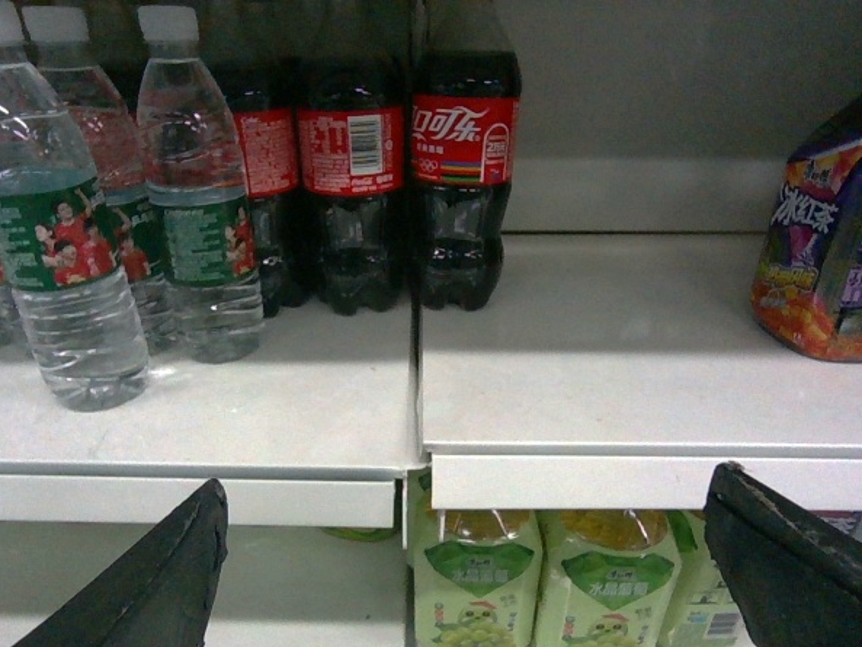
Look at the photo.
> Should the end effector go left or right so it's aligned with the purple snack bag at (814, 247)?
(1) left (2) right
(2) right
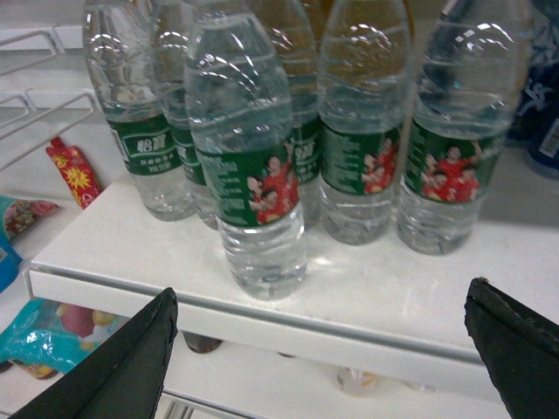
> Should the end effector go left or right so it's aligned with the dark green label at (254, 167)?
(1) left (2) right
(1) left
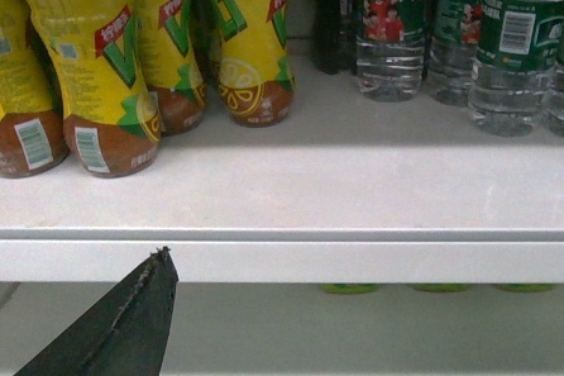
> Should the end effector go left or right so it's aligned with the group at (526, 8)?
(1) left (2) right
(2) right
